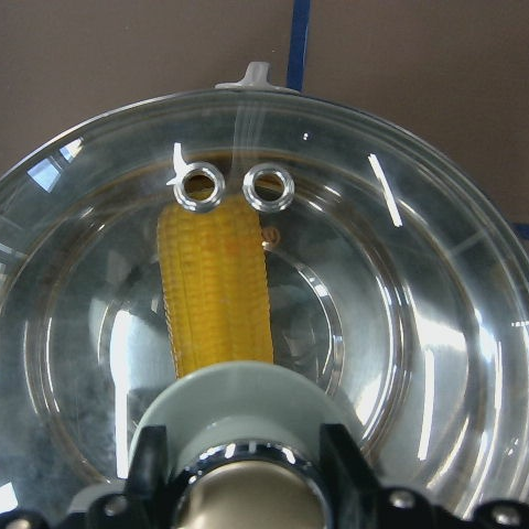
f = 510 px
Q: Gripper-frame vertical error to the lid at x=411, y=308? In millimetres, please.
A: 30 mm up
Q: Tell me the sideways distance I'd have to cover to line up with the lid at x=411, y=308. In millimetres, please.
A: 87 mm right
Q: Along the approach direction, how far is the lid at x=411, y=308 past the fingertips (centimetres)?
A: approx. 8.7 cm
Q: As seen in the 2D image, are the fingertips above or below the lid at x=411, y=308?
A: below
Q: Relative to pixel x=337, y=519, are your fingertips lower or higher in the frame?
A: higher
